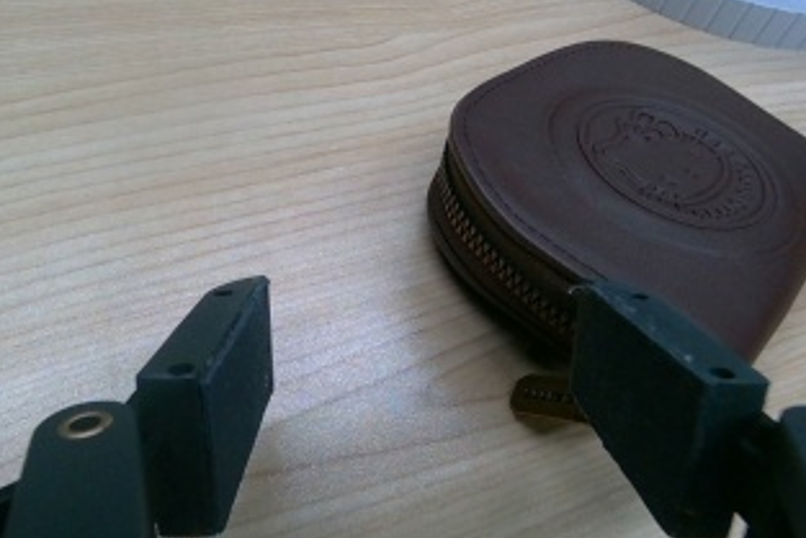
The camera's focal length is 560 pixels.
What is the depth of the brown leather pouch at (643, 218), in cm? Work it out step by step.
Actual size ≈ 8.4 cm
Opposite edges: (464, 100), (784, 311)
Size in pixels = sqrt((784 - 464)^2 + (311 - 100)^2) = 383 px
Depth = focal length * actual size / size in pixels = 560 * 8.4 / 383 = 12.3 cm
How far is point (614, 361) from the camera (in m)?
0.083
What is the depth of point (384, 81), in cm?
18.8
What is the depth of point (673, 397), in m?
0.070
